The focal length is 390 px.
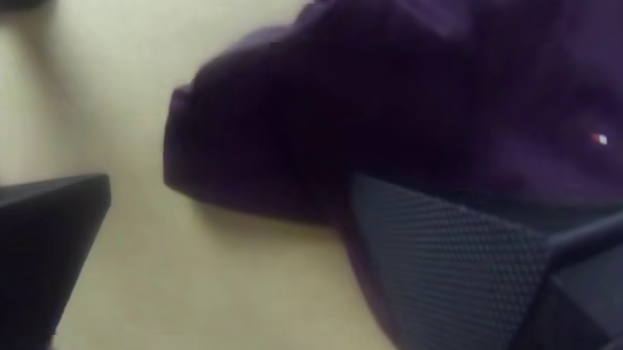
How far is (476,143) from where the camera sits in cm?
15.3

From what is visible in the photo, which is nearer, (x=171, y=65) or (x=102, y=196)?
(x=102, y=196)

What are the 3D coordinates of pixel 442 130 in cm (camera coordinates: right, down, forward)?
(5.0, -1.4, 14.2)

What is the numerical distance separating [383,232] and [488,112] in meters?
0.08

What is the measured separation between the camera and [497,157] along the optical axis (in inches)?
6.20

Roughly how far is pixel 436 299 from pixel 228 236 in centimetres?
11.7

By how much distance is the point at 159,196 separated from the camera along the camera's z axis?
6.52 inches

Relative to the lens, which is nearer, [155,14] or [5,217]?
[5,217]

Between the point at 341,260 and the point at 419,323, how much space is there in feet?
0.34

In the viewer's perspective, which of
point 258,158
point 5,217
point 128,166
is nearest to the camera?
point 5,217

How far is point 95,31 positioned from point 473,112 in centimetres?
16.3

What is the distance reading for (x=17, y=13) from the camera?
0.13 meters

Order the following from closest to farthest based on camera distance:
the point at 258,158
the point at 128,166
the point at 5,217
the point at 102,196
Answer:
the point at 5,217
the point at 102,196
the point at 258,158
the point at 128,166

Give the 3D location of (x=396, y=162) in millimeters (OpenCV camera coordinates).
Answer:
(31, -3, 141)

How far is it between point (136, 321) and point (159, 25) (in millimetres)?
149

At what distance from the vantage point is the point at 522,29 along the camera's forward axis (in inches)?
5.32

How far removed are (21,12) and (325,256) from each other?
7.29 inches

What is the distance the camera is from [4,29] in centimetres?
13.4

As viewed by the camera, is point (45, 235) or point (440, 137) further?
point (440, 137)

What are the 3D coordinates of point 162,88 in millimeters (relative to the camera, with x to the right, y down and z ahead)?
(-62, -35, 153)

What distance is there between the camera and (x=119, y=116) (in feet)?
0.51

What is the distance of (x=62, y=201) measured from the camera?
2.92 inches

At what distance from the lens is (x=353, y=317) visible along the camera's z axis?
7.70 inches
